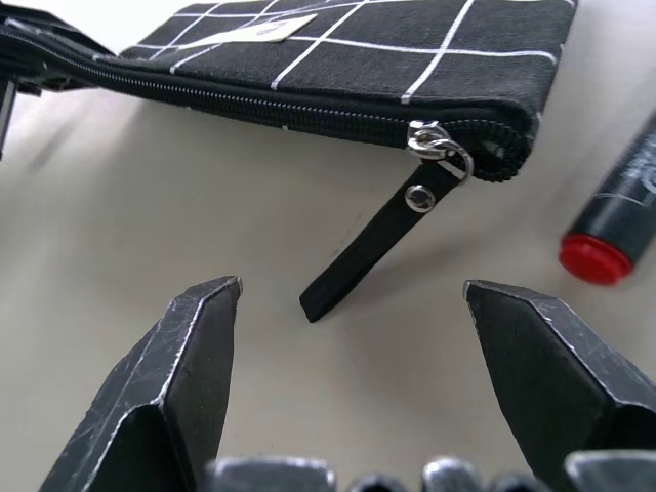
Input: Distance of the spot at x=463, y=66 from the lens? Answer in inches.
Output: about 4.3 inches
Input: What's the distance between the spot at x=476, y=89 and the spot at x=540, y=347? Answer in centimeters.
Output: about 6.3 centimeters
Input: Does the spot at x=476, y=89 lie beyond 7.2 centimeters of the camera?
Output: yes
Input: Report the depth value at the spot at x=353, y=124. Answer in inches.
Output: about 4.2 inches
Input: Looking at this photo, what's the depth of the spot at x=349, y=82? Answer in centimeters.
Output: about 11.4 centimeters
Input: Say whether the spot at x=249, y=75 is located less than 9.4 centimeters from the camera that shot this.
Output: no
